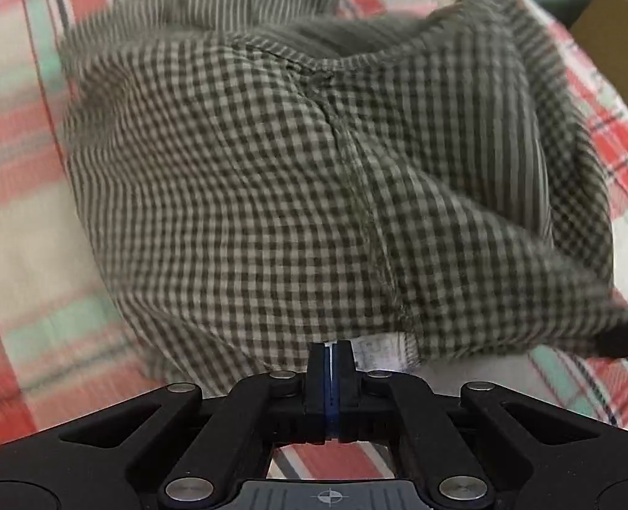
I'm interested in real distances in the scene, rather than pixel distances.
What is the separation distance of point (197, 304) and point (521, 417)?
0.157 m

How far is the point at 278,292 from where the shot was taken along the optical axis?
7.80 inches

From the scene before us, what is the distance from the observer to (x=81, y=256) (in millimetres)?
247

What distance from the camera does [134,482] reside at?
64mm

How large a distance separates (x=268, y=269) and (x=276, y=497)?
143mm

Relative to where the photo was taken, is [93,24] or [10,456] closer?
[10,456]

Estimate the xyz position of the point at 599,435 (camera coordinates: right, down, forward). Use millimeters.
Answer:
(51, 33, 67)

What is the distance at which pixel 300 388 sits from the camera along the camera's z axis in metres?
0.105

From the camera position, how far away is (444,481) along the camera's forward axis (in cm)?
6.0

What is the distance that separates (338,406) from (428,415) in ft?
0.072

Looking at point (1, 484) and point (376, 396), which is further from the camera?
point (376, 396)

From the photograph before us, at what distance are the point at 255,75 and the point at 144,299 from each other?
0.390ft

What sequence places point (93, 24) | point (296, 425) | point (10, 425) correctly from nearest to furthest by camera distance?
point (296, 425) < point (10, 425) < point (93, 24)

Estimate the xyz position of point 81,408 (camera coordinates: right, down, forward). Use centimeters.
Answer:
(-12.3, 8.2, 21.4)

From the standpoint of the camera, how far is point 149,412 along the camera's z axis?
0.085 metres

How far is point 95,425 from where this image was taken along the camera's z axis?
0.250 feet

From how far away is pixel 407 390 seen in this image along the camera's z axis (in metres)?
0.096

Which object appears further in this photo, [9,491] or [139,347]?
[139,347]

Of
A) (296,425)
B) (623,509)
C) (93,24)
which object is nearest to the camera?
(623,509)

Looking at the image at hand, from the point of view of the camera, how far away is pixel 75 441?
0.236 feet

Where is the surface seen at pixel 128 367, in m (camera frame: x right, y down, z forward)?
(-0.099, 0.061, 0.230)

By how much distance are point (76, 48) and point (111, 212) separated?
141mm

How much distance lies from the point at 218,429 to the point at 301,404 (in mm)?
25
